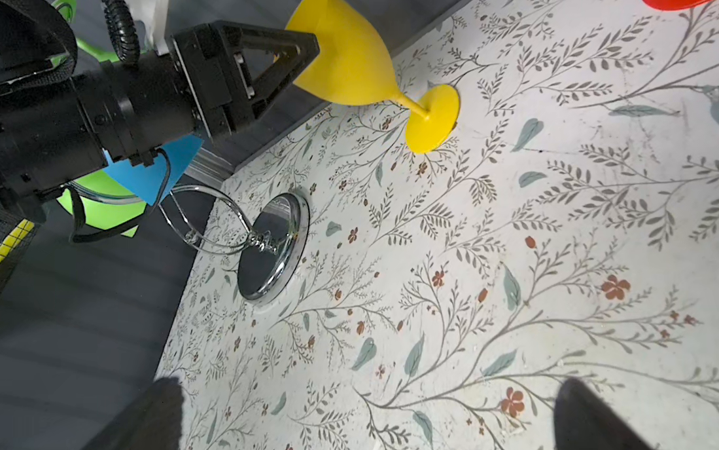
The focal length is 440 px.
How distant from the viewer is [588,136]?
30.3cm

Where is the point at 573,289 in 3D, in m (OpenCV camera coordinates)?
(0.133, 0.035, 0.280)

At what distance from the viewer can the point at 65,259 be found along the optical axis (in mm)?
790

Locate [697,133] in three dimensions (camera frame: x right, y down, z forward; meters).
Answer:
(0.198, -0.051, 0.249)

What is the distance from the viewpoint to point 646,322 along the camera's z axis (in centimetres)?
24.3

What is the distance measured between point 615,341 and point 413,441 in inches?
6.23

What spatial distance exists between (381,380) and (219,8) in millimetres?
513

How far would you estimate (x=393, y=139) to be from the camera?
0.50 metres

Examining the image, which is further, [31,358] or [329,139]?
[31,358]

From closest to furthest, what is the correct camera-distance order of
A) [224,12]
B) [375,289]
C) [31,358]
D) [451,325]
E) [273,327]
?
[451,325] < [375,289] < [273,327] < [224,12] < [31,358]

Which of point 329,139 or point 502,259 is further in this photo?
point 329,139

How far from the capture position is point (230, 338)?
0.63m

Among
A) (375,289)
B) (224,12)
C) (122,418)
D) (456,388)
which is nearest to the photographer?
(122,418)

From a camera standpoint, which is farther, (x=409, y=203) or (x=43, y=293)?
(x=43, y=293)

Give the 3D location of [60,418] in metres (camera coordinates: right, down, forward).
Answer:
(-0.469, 0.276, 0.756)

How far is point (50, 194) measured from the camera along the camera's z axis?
26.1 centimetres

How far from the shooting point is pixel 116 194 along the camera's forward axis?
1.619ft

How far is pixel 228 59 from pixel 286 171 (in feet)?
1.45

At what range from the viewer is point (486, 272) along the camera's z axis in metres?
0.34

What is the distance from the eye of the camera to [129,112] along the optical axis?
0.850 ft

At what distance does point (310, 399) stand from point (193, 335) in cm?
36.6

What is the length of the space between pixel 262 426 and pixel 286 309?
0.11m

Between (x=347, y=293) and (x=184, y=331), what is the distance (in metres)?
0.44
